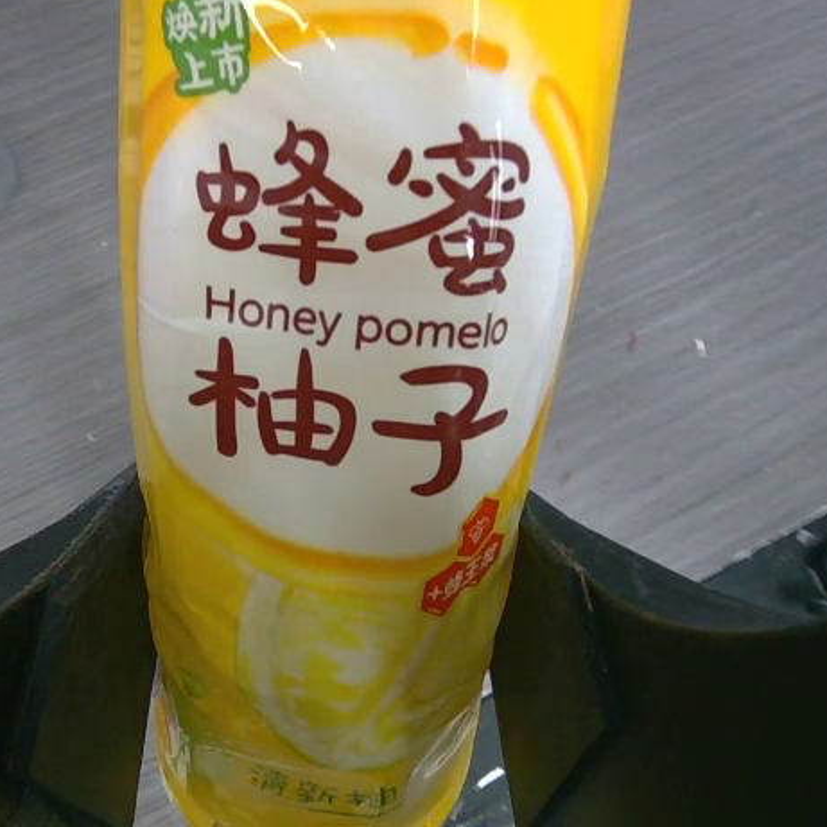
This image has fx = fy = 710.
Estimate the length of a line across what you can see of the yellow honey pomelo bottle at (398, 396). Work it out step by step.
Actual size ≈ 4.9 cm
Edge pixels: (131, 396), (548, 396)
Size in the image = 548 - 131 = 417 px
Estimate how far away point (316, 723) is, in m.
0.09
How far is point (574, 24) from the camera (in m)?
0.07
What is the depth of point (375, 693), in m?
0.09
